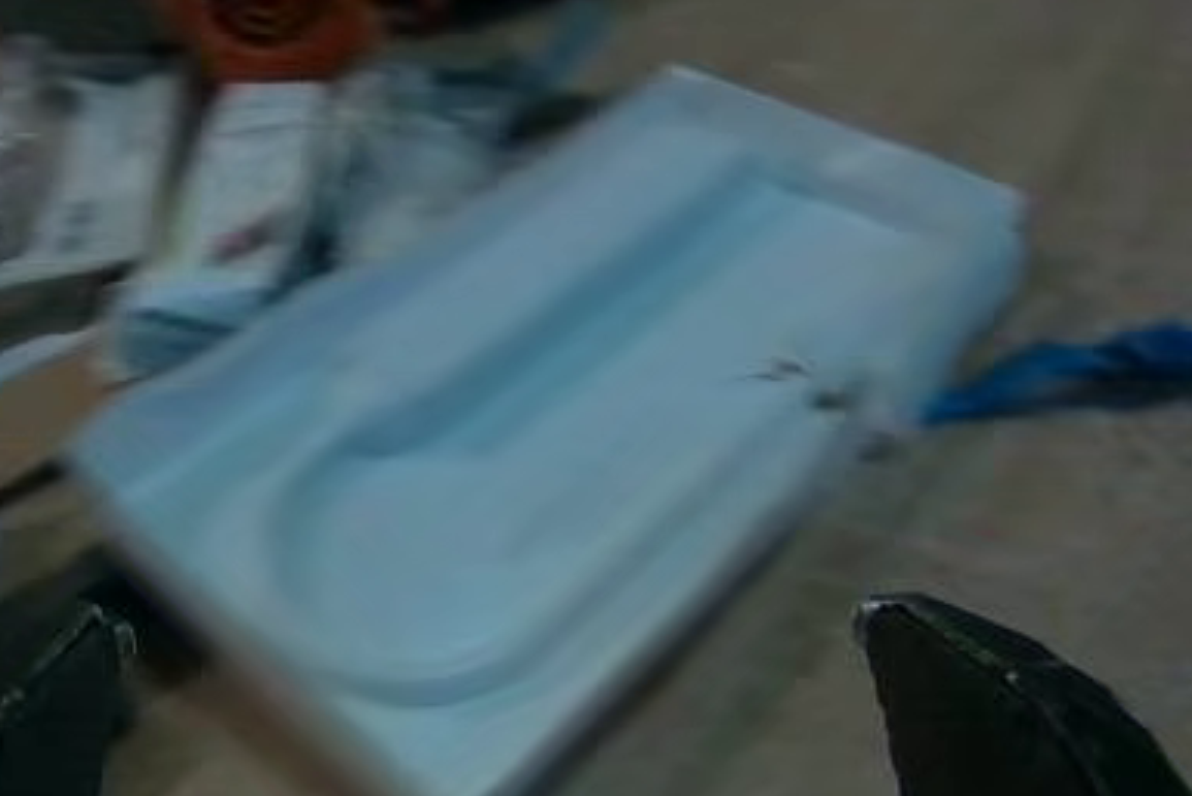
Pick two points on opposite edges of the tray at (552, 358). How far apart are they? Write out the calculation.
Physical size ~ 10.1 cm
Opposite edges: (430, 232), (754, 566)
Size in the image = sqrt((754 - 430)**2 + (566 - 232)**2) = 465 px
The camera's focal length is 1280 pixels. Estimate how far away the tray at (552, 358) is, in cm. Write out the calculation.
Depth = focal length * physical size / size in the image = 1280 * 10.1 / 465 = 27.8 cm
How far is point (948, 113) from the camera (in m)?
0.352
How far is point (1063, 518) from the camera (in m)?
0.240
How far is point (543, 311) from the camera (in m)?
0.275
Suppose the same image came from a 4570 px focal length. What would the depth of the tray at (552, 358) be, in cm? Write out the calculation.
Depth = focal length * physical size / size in the image = 4570 * 10.1 / 465 = 99.3 cm
